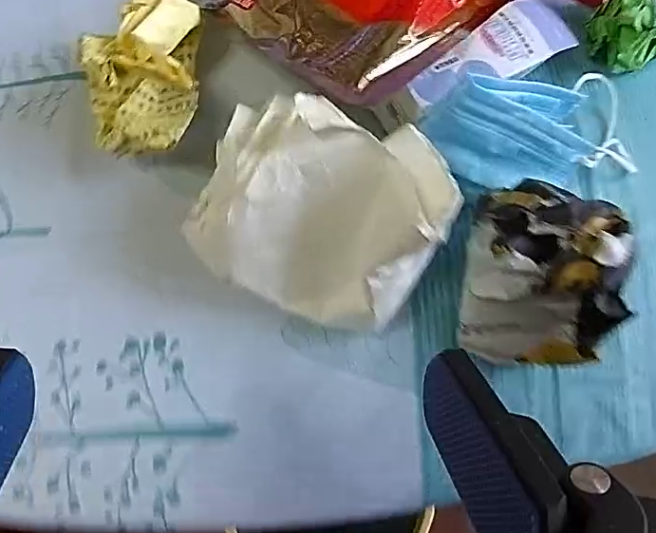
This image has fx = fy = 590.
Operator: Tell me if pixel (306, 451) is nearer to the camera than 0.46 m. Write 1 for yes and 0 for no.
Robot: 1
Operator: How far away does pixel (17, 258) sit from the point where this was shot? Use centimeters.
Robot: 21.7 cm
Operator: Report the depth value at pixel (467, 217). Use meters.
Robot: 0.260 m
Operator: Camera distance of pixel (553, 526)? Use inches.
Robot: 2.9 in
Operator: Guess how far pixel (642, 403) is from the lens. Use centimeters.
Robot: 25.7 cm
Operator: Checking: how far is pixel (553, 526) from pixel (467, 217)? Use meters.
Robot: 0.197 m
